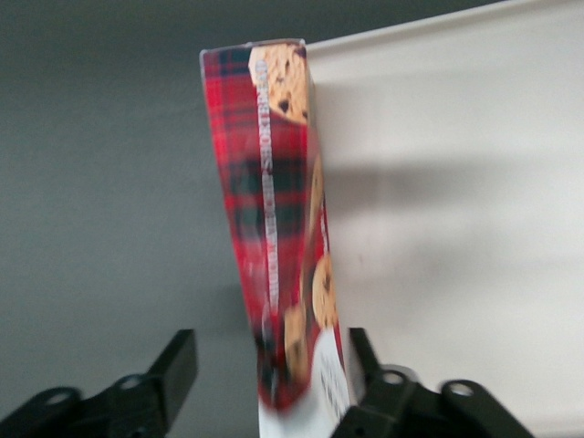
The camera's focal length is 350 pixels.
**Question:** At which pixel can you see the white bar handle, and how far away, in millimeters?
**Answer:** I don't see the white bar handle anywhere in the frame.

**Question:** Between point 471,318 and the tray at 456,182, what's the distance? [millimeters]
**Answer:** 83 mm

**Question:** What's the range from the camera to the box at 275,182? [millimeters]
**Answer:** 126 mm

